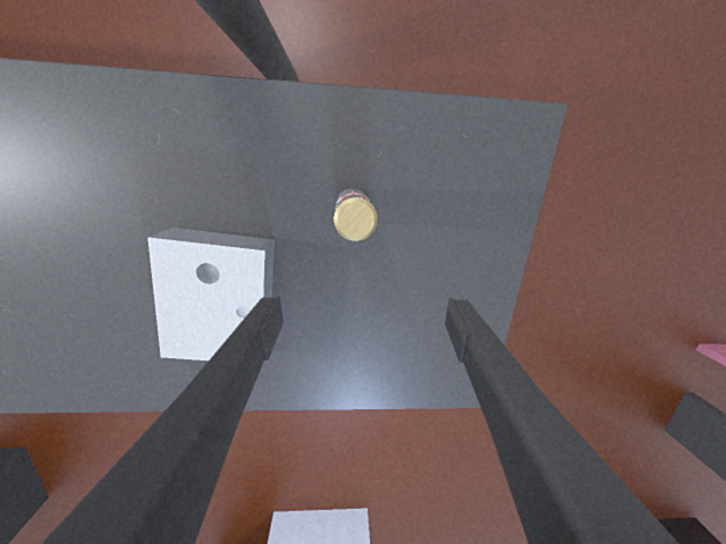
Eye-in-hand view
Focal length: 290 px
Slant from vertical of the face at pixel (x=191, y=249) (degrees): 90
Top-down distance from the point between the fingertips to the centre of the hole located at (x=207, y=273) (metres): 0.229
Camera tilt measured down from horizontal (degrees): 69
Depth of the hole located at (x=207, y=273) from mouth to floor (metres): 0.022
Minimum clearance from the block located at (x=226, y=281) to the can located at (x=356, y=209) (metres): 0.116
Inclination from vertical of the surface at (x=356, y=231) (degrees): 89
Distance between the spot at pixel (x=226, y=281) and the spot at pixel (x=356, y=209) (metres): 0.236
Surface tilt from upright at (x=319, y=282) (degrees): 90
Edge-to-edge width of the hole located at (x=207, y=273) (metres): 0.034
